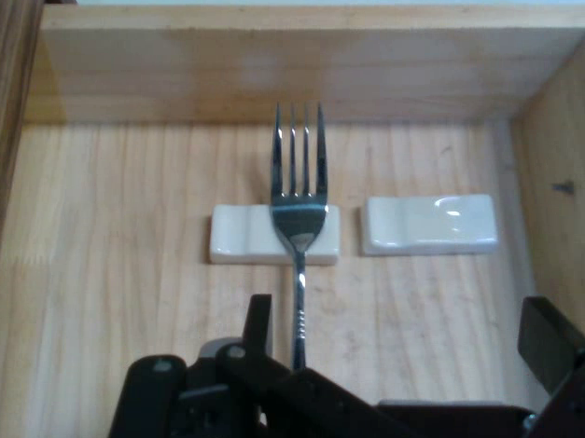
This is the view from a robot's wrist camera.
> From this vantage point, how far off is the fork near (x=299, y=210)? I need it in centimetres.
Somewhere near 31.6 centimetres.
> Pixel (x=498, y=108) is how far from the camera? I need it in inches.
Depth: 13.8 inches.
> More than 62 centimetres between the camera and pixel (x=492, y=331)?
no
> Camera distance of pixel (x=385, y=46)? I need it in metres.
0.294 metres or so.
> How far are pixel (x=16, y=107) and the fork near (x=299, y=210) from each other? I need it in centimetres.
Best guess: 14.8 centimetres.
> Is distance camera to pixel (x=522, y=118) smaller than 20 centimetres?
no
